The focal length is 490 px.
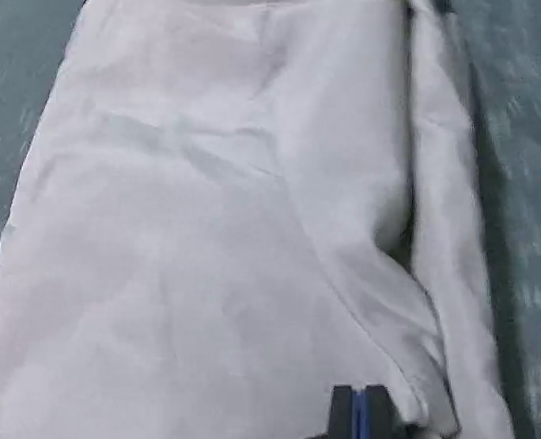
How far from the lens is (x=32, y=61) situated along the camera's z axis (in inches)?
18.15

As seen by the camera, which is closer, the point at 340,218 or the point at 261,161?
the point at 340,218

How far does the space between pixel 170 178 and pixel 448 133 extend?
97 millimetres

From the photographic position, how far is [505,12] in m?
0.23

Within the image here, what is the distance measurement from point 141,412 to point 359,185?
0.09 m

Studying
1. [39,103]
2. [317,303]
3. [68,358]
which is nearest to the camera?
[317,303]

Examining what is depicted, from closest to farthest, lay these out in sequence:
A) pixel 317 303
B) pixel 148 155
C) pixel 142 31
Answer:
1. pixel 317 303
2. pixel 148 155
3. pixel 142 31

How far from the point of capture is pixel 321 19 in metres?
0.19

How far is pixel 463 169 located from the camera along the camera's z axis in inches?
5.58

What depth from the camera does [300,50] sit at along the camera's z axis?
0.609 ft

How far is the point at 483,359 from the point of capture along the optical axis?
11.4cm

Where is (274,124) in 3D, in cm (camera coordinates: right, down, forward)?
(0.1, -3.3, 16.9)

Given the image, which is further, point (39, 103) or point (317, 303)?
point (39, 103)

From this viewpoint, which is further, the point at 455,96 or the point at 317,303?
the point at 455,96

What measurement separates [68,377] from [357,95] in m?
0.14

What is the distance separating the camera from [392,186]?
0.454ft

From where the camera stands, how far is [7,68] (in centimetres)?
49.3

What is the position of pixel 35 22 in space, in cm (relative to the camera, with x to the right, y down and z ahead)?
(-30.7, -25.5, 53.8)

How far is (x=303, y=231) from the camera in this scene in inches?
5.51

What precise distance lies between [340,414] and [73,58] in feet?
0.83

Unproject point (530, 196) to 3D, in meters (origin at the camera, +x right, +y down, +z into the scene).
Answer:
(0.096, -0.011, 0.164)

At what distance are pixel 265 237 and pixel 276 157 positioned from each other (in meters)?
0.03

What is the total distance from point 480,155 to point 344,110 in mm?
68
